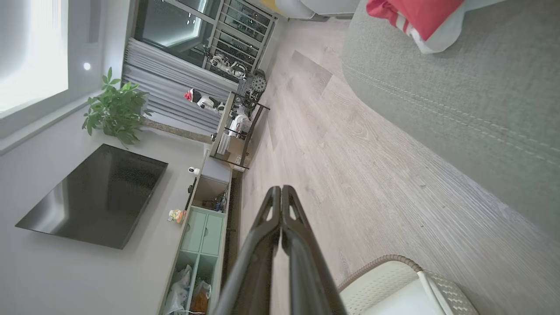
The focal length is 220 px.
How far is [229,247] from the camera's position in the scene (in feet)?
6.996

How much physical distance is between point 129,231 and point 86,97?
282.6 cm

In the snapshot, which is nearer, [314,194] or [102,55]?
[314,194]

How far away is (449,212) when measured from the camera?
18.27 inches

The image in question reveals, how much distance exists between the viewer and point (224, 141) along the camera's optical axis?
8.406 ft

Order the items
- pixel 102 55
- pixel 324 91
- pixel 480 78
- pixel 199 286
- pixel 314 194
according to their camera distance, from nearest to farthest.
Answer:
pixel 480 78 < pixel 314 194 < pixel 324 91 < pixel 199 286 < pixel 102 55

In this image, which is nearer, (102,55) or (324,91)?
(324,91)

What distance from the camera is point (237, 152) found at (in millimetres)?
2498

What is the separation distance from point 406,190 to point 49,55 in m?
4.005

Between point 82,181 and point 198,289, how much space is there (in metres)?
1.524

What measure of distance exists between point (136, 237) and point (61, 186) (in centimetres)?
82.5

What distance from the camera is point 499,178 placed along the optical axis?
0.226 m

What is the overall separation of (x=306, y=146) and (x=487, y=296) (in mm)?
974

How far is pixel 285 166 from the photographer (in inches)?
57.71

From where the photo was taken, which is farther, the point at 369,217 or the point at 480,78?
the point at 369,217

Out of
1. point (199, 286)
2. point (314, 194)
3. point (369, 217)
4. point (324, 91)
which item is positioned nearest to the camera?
point (369, 217)

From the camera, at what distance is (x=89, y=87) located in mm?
3400

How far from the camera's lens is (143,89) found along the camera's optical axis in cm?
357.8

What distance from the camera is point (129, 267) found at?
5.446 feet

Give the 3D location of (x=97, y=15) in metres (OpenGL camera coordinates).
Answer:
(-2.662, 2.102, -3.096)

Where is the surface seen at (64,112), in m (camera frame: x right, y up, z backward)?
(-2.968, 0.629, -2.946)

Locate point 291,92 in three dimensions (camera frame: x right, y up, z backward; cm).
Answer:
(10.3, 55.2, -186.2)

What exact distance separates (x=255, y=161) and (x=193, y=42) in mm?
2643
